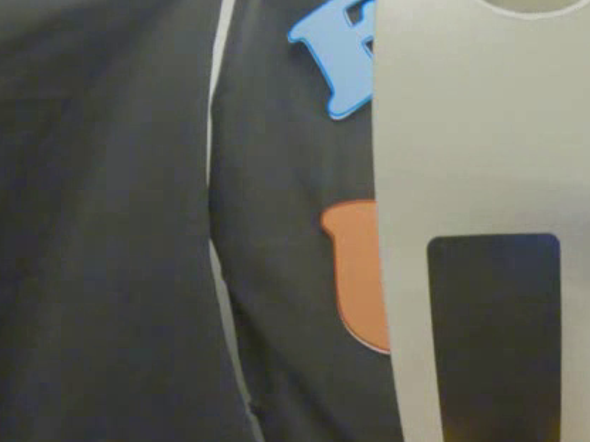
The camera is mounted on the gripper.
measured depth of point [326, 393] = 95 cm.
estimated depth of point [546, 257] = 10 cm.
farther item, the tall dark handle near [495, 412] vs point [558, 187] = Point [558, 187].
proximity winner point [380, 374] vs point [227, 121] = Point [380, 374].
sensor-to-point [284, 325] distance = 101 cm.
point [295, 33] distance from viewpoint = 101 cm.
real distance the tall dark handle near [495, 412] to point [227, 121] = 109 cm.
